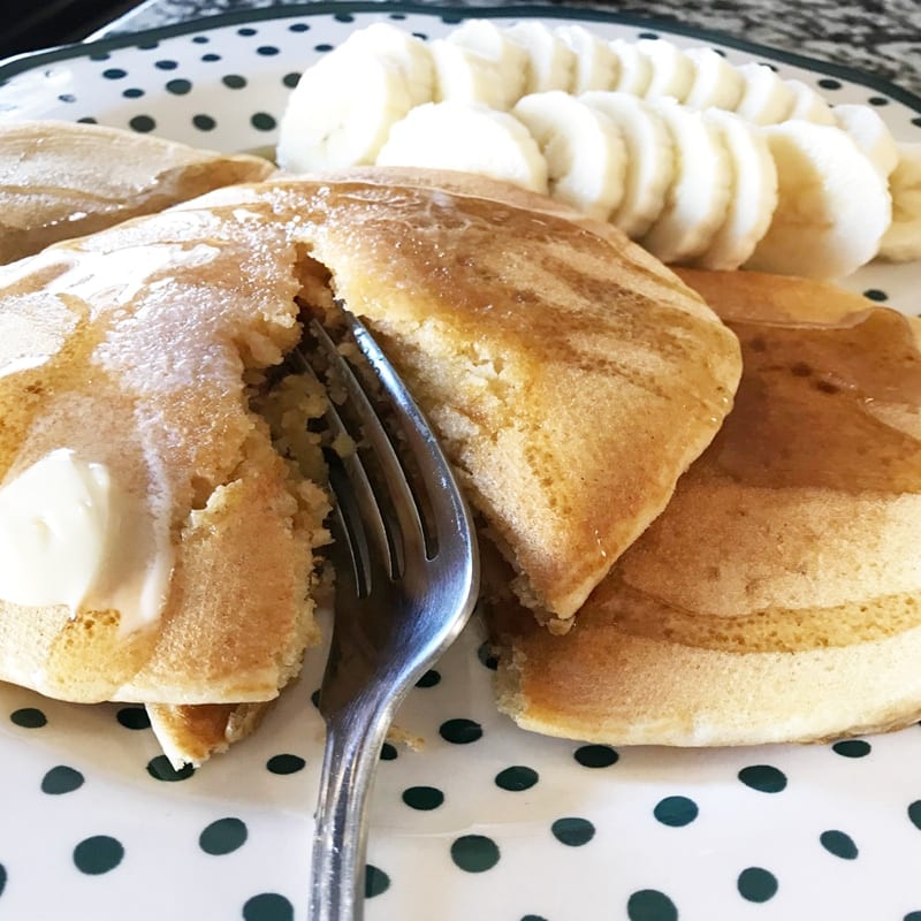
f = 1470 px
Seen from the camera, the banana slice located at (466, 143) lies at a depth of 27.8 cm.
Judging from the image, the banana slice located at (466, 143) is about 3.0 cm long.
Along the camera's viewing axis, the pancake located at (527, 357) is 23.3 cm out.
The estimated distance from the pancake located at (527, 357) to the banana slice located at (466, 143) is 6.4 cm.
